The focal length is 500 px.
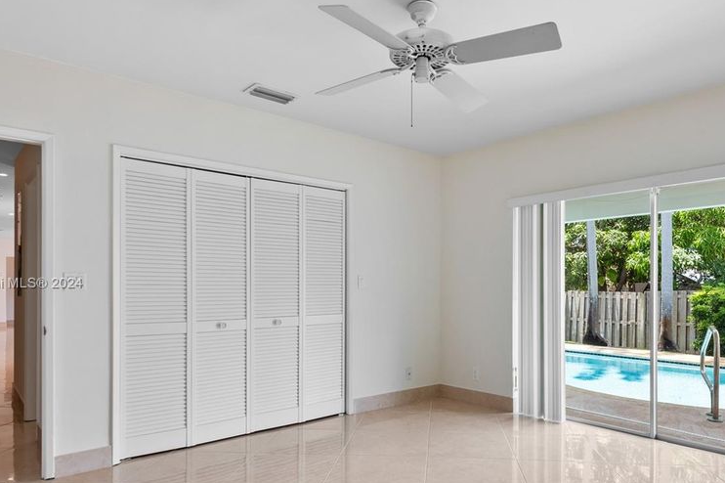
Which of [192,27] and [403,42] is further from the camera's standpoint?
[192,27]

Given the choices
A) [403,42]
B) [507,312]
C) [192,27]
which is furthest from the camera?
[507,312]

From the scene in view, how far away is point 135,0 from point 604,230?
3.91 m

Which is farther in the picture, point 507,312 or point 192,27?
point 507,312

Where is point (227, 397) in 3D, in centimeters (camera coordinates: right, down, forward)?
(-112, 132, 418)

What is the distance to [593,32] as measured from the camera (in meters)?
2.93

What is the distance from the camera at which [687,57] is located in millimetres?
3195

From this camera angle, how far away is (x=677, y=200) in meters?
3.91

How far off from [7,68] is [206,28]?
140 cm

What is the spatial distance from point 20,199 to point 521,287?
537 centimetres

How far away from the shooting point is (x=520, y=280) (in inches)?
195

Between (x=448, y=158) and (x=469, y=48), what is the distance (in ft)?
11.2

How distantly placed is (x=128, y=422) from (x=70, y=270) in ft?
3.82

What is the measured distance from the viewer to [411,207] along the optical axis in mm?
5597

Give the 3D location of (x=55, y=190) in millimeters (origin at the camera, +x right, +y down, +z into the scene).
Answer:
(-2056, -328, 3579)

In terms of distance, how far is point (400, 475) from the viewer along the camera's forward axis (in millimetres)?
3247

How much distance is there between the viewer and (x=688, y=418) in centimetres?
377

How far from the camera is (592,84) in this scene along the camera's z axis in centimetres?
366

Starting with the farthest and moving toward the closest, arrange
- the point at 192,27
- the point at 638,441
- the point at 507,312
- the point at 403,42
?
the point at 507,312, the point at 638,441, the point at 192,27, the point at 403,42

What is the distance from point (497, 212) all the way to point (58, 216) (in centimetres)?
386

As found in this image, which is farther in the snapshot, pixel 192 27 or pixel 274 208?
pixel 274 208

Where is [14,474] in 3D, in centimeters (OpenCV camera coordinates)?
(-235, 159, 345)

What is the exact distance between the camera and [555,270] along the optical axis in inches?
184
